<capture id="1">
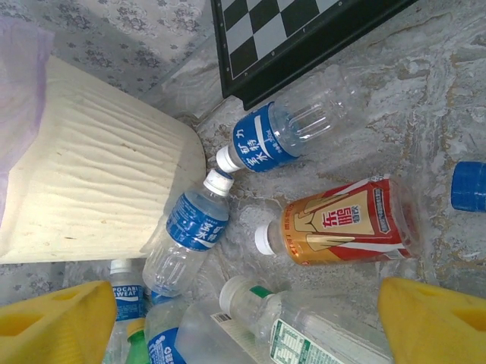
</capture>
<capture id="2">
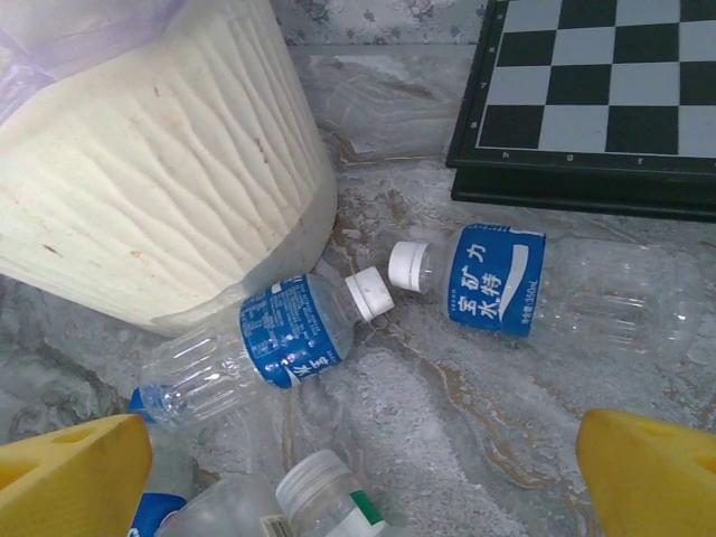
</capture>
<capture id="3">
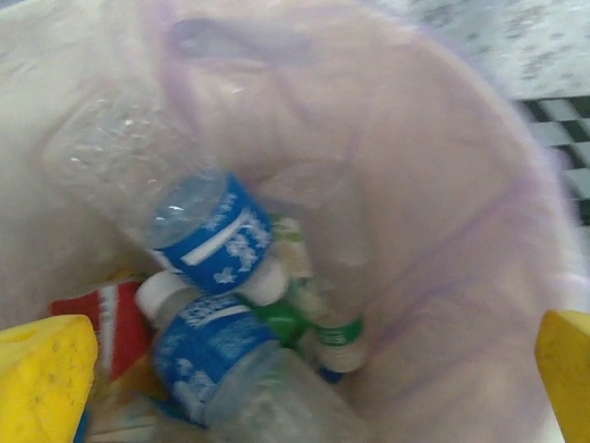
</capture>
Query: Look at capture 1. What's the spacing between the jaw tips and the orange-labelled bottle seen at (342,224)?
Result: About 5.4 in straight-line.
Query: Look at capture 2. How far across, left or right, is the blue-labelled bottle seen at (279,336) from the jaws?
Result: For the blue-labelled bottle seen at (279,336): 1.8 in left.
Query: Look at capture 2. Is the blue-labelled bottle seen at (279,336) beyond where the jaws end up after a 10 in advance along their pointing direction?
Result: Nope.
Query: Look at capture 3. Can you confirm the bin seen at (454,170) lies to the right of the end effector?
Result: Yep.
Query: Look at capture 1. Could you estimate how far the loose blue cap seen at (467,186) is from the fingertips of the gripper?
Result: It measures 6.5 in.
